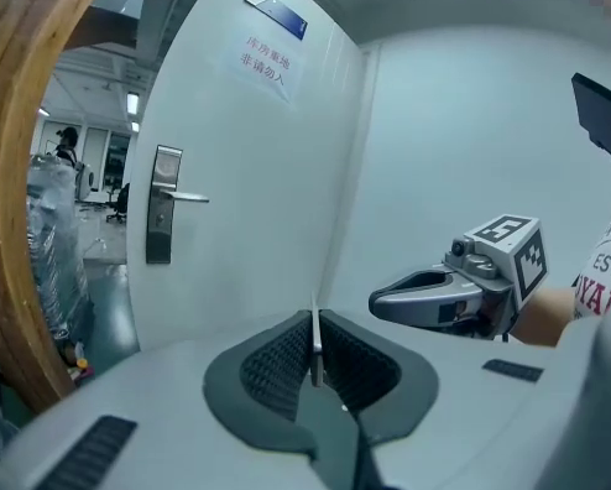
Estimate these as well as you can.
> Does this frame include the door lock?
Yes
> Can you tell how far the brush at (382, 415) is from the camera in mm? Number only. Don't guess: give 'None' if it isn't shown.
None
